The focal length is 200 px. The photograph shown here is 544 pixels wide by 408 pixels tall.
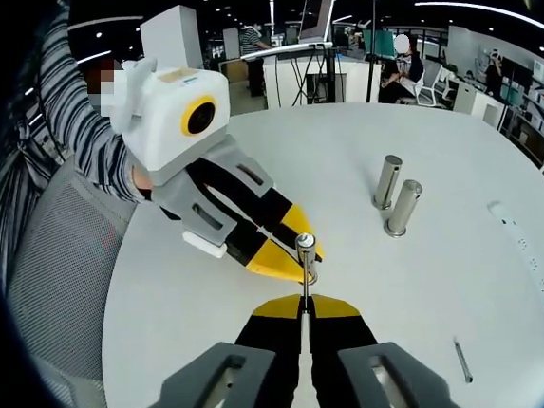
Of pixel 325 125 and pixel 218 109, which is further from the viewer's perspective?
pixel 325 125

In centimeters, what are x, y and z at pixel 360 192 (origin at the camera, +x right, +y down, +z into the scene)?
(11.2, -1.6, 23.9)

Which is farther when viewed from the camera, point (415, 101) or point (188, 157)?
point (415, 101)

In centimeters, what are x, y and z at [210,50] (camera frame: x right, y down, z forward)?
(-161.8, -367.6, 365.5)

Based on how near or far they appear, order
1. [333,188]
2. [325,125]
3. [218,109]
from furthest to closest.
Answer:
[325,125] > [333,188] > [218,109]

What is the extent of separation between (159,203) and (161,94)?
73 millimetres

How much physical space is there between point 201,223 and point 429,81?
8.801ft

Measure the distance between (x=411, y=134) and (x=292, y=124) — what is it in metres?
0.265

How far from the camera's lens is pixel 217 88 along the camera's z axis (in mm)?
104

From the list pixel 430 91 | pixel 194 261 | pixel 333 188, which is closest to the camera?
pixel 194 261

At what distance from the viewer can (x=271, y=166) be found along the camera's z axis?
0.303 m

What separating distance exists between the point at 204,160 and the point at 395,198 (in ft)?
0.731

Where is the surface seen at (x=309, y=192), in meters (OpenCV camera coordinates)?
(0.048, -0.015, 0.251)

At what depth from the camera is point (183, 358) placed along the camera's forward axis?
0.417 ft

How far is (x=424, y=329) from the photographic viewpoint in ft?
0.360

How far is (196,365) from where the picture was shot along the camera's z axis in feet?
0.153

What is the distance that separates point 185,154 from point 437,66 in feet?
8.961

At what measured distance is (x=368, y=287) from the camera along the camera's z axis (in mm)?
154

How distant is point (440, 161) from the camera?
0.869 feet

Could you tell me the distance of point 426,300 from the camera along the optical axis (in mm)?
128

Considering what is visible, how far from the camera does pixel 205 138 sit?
0.131 m

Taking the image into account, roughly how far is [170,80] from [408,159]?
1.129 feet

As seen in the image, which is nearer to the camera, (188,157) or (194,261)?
(188,157)
